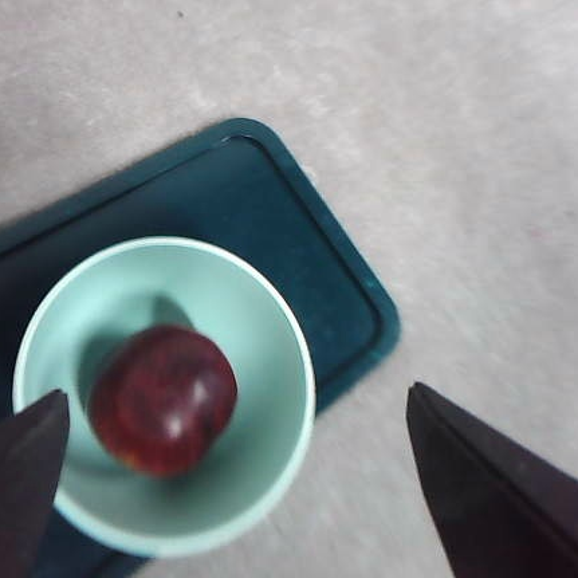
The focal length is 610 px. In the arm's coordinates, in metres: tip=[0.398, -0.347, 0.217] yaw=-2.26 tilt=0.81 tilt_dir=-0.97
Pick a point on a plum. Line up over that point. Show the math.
Plum: at (165, 400)
Spot straight below the gripper: (146, 463)
Error right in the image ≈ 0.004 m
Error up in the image ≈ 0.023 m
Image right, in the arm's axes = (cos(yaw), sin(yaw)) = (cos(-2.26), sin(-2.26)) = (-0.636, -0.772)
Image up, in the arm's axes = (-sin(yaw), cos(yaw)) = (0.772, -0.636)
Move = error right × image right + error up × image up = 0.004 × (-0.636, -0.772) + 0.023 × (0.772, -0.636) = (0.015, -0.018) m
New position = tip + move = (0.398, -0.347) + (0.015, -0.018) = (0.413, -0.365) m
Length of the move = √(0.015² + (-0.018)²) = 0.023 m
Lined up before moving (within 0.02 m)? 0.023 ≥ 0.02, so no
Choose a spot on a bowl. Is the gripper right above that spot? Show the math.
Bowl: at (290, 337)
Spot straight below the gripper: (146, 463)
Error right in the image ≈ 0.060 m
Error up in the image ≈ 0.055 m
Image right, in the arm's axes = (cos(yaw), sin(yaw)) = (cos(-2.26), sin(-2.26)) = (-0.636, -0.772)
Image up, in the arm's axes = (-sin(yaw), cos(yaw)) = (0.772, -0.636)
Move = error right × image right + error up × image up = 0.060 × (-0.636, -0.772) + 0.055 × (0.772, -0.636) = (0.004, -0.081) m
New position = tip + move = (0.398, -0.347) + (0.004, -0.081) = (0.402, -0.428) m
Length of the move = √(0.004² + (-0.081)²) = 0.081 m
Lined up (within 0.02 m)? 0.081 ≥ 0.02, so no
